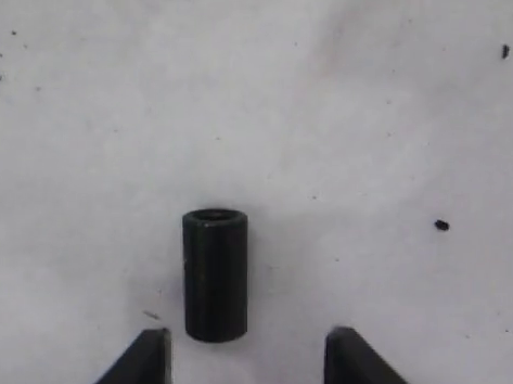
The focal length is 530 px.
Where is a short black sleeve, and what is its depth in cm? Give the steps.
Position in the image: (215, 274)
Endpoints: (215, 208), (215, 343)
Span in the image = 343 - 208 = 135 px
Actual span ≈ 3.8 cm
Distance = focal length × actual span / span in the image = 530 × 3.8 / 135 = 14.9 cm
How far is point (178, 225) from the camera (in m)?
0.156
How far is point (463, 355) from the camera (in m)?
0.174
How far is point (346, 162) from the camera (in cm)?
15.4
